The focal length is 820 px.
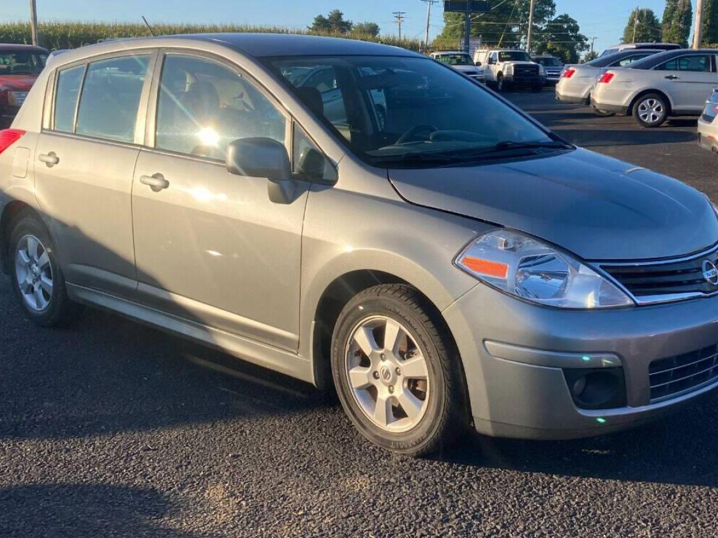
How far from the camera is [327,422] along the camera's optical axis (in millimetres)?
3855

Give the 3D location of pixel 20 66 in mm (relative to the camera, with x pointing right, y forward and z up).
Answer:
(-6110, 15032, 3655)

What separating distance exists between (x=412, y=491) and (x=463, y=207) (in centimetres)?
114

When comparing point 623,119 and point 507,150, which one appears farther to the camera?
point 623,119

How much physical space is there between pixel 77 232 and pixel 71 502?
1939mm

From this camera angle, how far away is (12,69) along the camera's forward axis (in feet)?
49.0

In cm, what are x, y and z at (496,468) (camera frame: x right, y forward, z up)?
(57, 342, -82)

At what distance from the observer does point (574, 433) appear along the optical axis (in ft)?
10.2

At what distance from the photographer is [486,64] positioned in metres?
36.9

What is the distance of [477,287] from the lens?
10.1ft

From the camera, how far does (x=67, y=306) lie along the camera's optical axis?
5.09 metres

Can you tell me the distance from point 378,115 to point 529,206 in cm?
111

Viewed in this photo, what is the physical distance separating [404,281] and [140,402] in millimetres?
1631

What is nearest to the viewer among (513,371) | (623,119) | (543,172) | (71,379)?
(513,371)

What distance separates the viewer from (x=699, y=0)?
26581 millimetres

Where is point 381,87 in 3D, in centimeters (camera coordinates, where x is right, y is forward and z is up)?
(12, 425, 94)

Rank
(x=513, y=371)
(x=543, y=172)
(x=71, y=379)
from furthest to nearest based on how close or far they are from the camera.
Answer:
1. (x=71, y=379)
2. (x=543, y=172)
3. (x=513, y=371)

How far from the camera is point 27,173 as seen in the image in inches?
201

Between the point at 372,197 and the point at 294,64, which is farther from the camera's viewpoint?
the point at 294,64

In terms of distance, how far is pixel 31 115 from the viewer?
17.3 feet

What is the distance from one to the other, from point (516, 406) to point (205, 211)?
5.83ft

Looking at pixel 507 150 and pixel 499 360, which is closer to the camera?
pixel 499 360

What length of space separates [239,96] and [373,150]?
775 millimetres
